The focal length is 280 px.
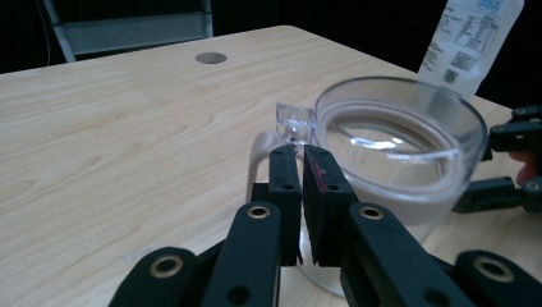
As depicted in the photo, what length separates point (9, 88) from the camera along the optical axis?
0.327 m

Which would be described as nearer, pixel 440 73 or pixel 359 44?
pixel 440 73

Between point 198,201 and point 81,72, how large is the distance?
11.49 inches

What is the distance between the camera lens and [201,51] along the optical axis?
1.507ft

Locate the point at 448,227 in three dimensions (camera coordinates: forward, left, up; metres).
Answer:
(0.216, -0.139, -0.057)

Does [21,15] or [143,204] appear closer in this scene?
[143,204]

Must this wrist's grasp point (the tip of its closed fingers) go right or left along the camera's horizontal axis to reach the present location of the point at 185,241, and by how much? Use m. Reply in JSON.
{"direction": "left", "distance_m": 0.069}

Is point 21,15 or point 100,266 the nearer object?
point 100,266

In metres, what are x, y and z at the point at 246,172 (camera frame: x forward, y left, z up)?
(0.248, 0.023, -0.016)

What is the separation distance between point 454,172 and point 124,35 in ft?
5.445

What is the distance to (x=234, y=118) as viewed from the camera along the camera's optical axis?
0.313 metres

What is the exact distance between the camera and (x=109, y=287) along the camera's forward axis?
6.47 inches

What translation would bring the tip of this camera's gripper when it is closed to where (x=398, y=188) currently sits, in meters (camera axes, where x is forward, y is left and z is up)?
(-0.001, -0.042, -0.007)

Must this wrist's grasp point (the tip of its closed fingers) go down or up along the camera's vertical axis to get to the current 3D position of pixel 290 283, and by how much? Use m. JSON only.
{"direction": "down", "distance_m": 0.074}

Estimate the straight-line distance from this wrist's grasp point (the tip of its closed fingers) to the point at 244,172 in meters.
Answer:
0.139

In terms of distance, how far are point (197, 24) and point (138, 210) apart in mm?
1620

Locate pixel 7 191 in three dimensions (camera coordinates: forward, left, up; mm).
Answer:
(213, 204, -29)

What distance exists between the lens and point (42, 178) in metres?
0.225

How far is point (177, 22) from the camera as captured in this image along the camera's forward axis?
59.87 inches

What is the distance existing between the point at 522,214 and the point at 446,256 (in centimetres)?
9.5

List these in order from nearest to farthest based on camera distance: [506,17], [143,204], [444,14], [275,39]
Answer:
1. [143,204]
2. [506,17]
3. [444,14]
4. [275,39]

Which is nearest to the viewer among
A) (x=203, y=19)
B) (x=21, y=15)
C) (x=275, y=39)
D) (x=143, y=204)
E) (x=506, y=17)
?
(x=143, y=204)

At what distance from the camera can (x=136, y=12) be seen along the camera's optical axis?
144.7 centimetres

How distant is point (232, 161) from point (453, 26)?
27.0 centimetres

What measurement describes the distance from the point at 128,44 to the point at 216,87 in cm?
136.3

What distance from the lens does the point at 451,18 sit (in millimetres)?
289

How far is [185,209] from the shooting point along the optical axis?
21.3cm
